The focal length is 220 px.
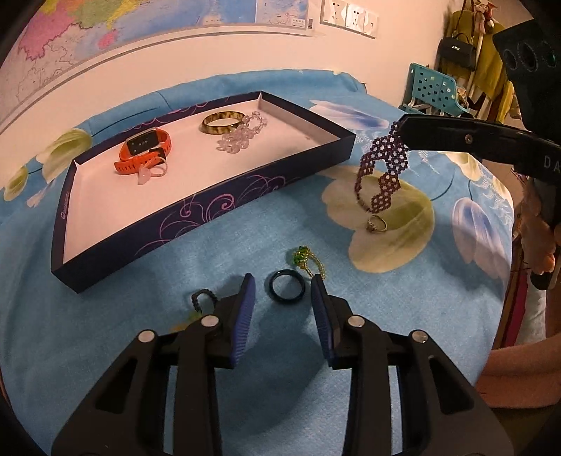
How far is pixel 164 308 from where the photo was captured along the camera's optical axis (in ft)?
0.362

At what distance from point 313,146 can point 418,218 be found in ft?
0.463

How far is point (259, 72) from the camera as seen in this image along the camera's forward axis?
36.2 centimetres

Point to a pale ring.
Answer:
(151, 174)

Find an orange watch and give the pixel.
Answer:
[144, 149]

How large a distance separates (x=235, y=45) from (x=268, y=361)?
1.554 feet

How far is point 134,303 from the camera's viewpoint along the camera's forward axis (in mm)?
108

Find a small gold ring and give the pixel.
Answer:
(377, 223)

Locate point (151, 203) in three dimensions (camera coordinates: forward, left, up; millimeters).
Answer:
(163, 113, 20)

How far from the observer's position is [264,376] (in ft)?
0.305

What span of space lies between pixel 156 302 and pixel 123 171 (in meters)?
0.157

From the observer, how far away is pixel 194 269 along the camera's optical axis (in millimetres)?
130

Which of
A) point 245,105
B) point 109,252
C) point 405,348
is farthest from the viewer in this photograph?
point 245,105

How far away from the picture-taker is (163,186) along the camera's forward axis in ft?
0.581

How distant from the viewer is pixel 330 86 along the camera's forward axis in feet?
1.531

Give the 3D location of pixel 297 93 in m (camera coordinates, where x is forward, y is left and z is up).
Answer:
(0.388, -0.032, 0.276)

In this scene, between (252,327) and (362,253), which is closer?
(252,327)

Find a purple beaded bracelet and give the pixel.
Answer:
(384, 168)

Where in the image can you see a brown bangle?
[223,123]

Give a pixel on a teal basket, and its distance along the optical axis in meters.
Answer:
(433, 91), 0.609 meters

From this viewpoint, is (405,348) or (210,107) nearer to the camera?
(405,348)

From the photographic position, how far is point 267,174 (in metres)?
0.161

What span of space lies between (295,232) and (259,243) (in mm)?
28
